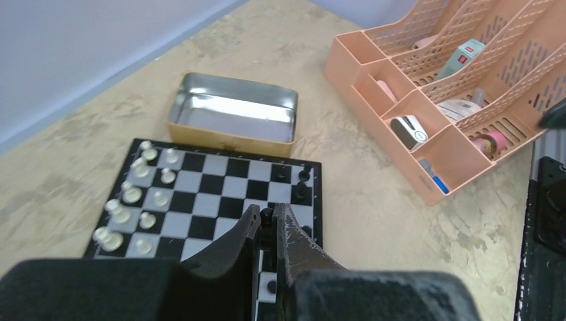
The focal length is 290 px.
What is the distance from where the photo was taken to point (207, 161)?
1.365 feet

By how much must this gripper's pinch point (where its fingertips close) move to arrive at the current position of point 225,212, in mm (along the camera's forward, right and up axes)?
(231, -74, -41)

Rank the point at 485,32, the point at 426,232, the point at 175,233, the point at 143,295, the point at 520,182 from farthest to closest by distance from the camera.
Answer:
the point at 485,32
the point at 520,182
the point at 426,232
the point at 175,233
the point at 143,295

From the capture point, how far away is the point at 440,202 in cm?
44.9

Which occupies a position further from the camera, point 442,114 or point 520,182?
point 520,182

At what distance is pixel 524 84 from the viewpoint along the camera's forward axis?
48.8 centimetres

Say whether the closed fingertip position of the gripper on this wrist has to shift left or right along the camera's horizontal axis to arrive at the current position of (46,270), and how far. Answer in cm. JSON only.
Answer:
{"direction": "left", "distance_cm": 2.0}

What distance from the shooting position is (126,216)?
34.9 centimetres

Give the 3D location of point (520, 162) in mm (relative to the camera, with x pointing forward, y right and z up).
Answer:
(544, 448, 2)

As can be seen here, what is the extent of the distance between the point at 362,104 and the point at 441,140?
0.142 m

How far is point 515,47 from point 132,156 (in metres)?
0.701

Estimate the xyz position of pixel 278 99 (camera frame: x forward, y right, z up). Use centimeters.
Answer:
(49.7, -1.5, 11.0)

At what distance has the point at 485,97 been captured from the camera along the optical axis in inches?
24.26

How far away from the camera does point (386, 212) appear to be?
1.437ft

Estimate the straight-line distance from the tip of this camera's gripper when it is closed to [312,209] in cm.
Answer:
26.0

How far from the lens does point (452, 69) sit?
52.7 centimetres

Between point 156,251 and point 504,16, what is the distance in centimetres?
70.7

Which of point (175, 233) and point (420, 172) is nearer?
point (175, 233)

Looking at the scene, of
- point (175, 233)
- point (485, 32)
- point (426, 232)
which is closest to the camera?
point (175, 233)

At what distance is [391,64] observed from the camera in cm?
49.6

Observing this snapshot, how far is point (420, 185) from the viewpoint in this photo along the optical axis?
0.455 m

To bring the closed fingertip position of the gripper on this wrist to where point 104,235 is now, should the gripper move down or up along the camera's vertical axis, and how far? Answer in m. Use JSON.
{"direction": "down", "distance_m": 0.052}

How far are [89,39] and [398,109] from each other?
509 millimetres

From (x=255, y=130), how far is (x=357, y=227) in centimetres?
22.3

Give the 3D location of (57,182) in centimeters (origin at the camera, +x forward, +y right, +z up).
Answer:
(38.0, -30.9, -2.6)

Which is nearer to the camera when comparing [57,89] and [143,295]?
[143,295]

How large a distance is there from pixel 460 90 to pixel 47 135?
29.24 inches
